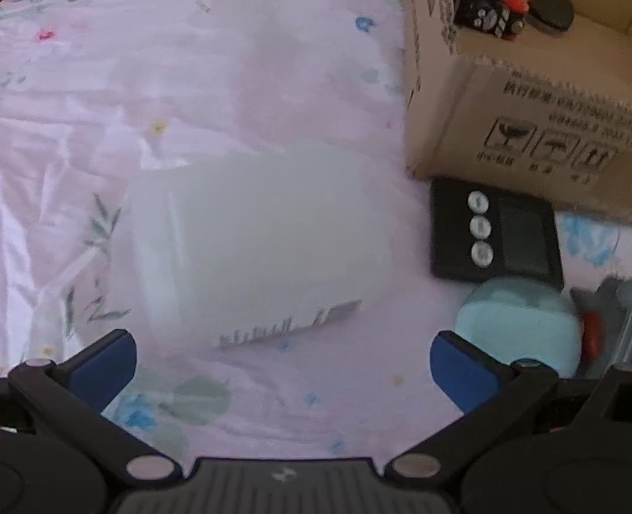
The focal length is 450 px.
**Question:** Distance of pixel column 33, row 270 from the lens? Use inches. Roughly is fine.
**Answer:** 6 inches

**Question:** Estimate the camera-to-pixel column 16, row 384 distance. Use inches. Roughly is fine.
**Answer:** 3 inches

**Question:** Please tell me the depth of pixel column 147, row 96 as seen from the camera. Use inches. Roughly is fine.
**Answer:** 9 inches

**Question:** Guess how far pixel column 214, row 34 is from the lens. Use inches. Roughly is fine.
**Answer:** 10 inches

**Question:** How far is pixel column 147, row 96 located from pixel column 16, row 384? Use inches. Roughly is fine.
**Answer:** 7 inches

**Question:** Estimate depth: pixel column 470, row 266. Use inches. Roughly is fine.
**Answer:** 7 inches

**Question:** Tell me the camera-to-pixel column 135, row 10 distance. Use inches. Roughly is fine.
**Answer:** 10 inches

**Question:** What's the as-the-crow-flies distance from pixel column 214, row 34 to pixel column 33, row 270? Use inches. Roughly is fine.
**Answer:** 7 inches

